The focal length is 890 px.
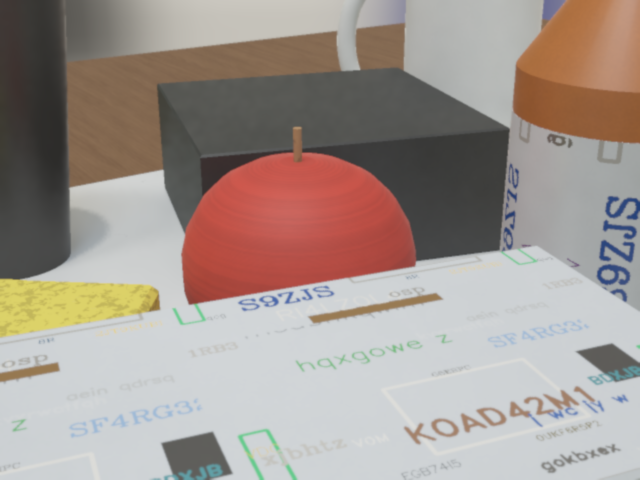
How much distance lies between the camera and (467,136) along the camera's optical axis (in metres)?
0.344

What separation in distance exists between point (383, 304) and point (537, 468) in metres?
0.050

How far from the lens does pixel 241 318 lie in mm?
154

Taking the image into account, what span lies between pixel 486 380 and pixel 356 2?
364mm

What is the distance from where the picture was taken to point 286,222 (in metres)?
0.243

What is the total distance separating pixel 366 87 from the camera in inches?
16.19

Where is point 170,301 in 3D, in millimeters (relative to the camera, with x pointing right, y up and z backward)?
(-55, -23, -327)

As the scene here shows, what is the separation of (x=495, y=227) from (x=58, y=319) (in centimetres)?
18.9

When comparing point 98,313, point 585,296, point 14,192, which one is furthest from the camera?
point 14,192

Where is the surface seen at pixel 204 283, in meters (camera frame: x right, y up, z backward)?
(-0.033, -0.012, -0.252)

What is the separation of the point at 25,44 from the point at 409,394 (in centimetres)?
23.1

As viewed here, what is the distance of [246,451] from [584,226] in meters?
0.154

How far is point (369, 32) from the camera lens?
5.575 metres

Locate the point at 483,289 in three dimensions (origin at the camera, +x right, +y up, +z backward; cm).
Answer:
(3.0, -0.9, -16.4)

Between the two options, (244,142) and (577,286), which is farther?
(244,142)

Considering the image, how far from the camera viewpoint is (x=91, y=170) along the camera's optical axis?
10.033 feet

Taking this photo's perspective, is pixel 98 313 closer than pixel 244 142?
Yes

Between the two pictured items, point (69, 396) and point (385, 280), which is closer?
point (69, 396)

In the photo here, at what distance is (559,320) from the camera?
0.502ft

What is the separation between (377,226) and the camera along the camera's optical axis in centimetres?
25.0

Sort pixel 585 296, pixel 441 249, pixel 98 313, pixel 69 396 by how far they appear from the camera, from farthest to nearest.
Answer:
pixel 441 249 > pixel 98 313 > pixel 585 296 > pixel 69 396

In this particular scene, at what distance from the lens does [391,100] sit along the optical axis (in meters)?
0.388
